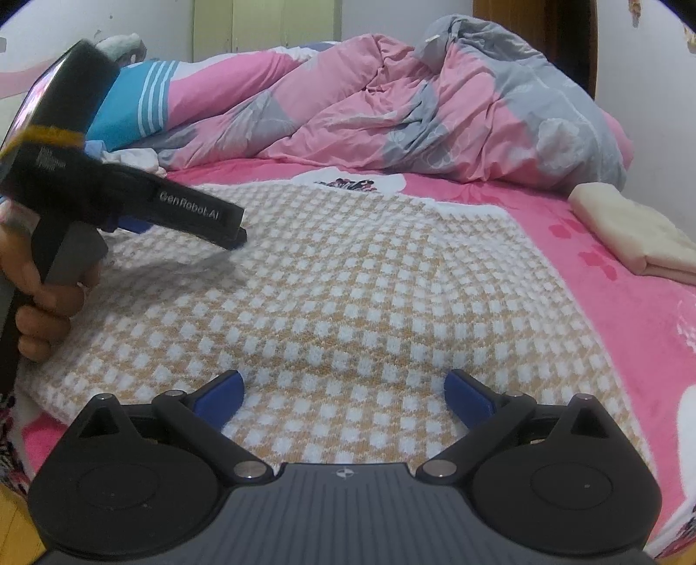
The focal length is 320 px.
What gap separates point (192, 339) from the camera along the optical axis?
5.87 inches

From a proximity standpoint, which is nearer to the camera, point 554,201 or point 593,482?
point 593,482

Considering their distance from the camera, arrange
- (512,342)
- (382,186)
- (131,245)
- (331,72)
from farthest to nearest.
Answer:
1. (331,72)
2. (382,186)
3. (131,245)
4. (512,342)

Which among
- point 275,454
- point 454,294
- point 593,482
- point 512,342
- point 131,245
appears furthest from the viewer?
point 131,245

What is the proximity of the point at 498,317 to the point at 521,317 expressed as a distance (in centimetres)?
1.4

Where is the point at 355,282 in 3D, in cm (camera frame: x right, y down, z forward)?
(0.6, -1.0, 18.3)

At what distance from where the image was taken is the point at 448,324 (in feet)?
0.52

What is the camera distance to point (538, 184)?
52.1cm

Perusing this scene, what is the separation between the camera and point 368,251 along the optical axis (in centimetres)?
20.8

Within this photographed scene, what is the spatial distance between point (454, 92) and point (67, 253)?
0.67 meters

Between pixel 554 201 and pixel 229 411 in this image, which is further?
pixel 554 201

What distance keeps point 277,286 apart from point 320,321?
3.9 centimetres

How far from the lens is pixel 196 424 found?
0.07 m

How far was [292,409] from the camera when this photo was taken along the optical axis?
131mm

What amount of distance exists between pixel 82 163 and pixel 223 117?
623 millimetres

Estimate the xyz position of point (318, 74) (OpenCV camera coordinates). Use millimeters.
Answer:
(-61, -527, 624)

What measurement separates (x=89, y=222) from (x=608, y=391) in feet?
0.91

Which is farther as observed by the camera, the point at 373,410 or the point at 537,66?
the point at 537,66

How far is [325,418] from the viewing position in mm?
128

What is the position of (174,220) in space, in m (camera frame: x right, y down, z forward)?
(-0.083, -0.039, 0.141)

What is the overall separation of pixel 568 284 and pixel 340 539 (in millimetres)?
310

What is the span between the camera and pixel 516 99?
1.662 feet

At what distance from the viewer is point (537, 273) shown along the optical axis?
0.20m
